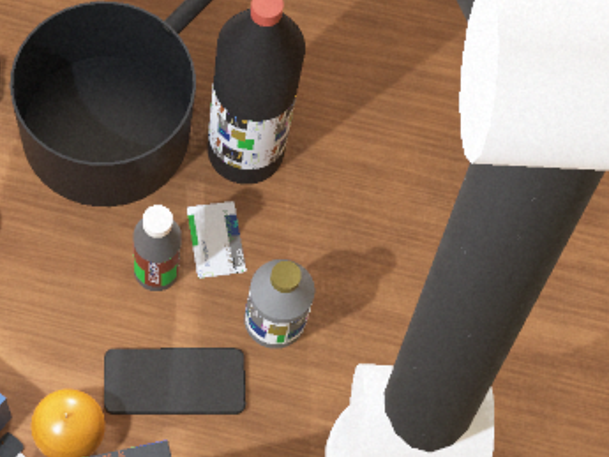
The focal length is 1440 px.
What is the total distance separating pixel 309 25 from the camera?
1.721 metres

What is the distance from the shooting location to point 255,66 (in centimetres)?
140.5

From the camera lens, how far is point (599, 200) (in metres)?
1.668

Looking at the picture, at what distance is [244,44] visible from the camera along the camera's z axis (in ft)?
4.582

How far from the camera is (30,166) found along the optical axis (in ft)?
5.292

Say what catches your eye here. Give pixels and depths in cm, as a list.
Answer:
- bottle [279,304]: 146.3 cm
- phone [173,382]: 152.4 cm
